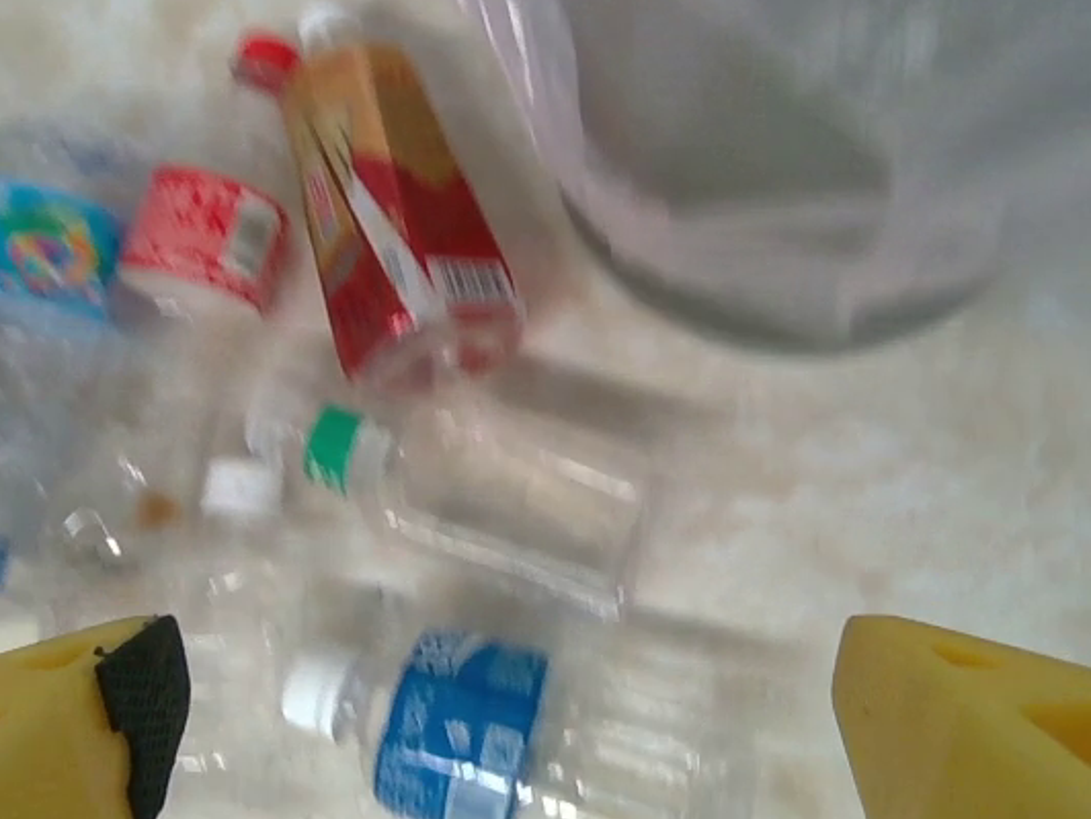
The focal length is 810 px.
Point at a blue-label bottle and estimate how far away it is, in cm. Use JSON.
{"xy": [464, 723], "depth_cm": 25.7}
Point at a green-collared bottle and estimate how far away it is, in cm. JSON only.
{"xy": [482, 497], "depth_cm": 34.0}
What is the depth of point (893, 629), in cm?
8.3
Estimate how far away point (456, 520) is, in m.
0.338
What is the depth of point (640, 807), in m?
0.300
